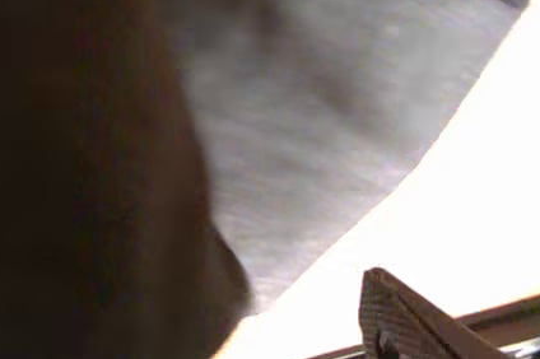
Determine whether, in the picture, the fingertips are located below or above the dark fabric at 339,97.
Below.

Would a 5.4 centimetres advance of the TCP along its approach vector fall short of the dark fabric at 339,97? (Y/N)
Y.

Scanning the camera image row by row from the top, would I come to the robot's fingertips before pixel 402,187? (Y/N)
N.

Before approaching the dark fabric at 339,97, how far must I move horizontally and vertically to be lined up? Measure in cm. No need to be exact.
Right by 4 centimetres, then up by 2 centimetres.

